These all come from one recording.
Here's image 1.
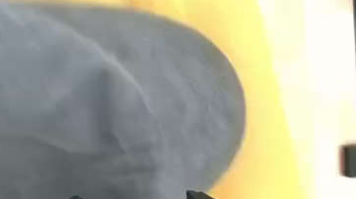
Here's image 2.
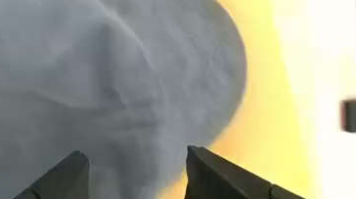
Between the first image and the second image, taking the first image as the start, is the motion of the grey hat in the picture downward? no
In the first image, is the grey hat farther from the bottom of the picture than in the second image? no
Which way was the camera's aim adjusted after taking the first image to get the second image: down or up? down
